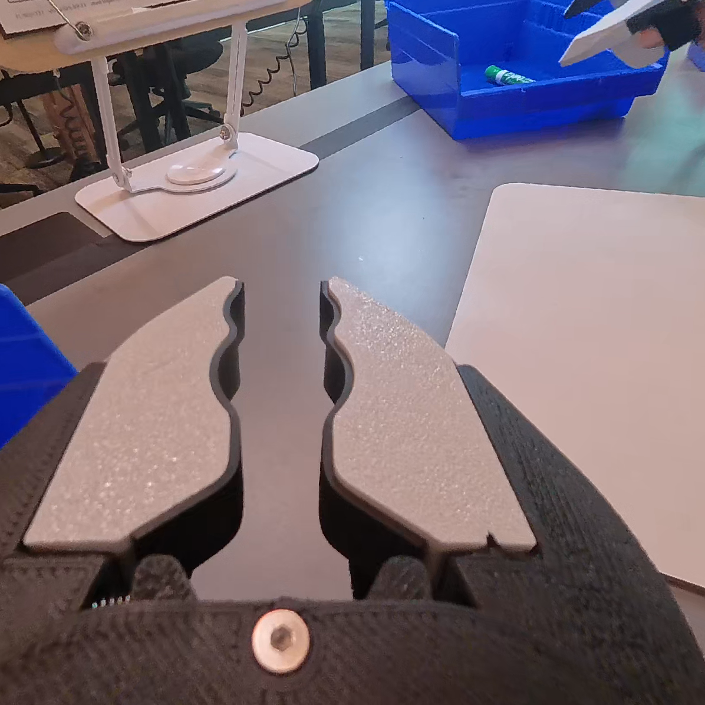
Please tell me the depth of the spot at (x=161, y=442) as seen from the camera. Answer in centimetres.
7.5 cm
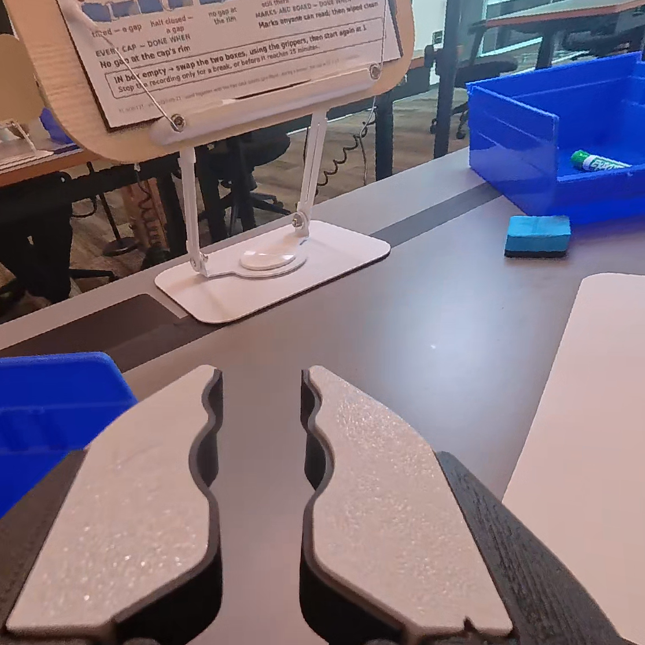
Please tell me the depth of the spot at (x=61, y=221) as seen from the camera. Answer in centimetres.
183.9 cm
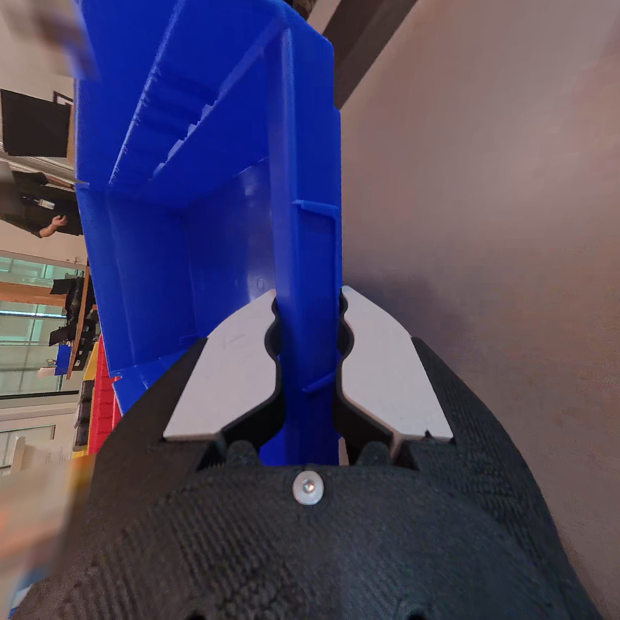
Please tell me the depth of the spot at (x=536, y=407) as seen from the camera. Answer in centimetres.
15.1 cm
